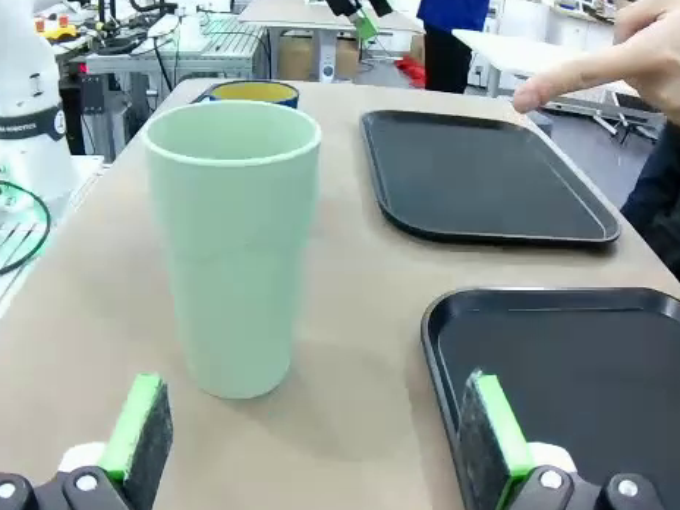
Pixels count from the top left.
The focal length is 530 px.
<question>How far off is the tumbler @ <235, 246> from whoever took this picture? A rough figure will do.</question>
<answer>240 mm</answer>
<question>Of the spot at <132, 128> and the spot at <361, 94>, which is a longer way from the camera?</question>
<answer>The spot at <132, 128></answer>
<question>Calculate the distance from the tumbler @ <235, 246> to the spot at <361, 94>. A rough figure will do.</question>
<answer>678 mm</answer>
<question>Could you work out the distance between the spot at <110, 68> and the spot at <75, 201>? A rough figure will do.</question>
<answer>1121 mm</answer>
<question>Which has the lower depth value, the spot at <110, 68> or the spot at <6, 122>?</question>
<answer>The spot at <6, 122></answer>
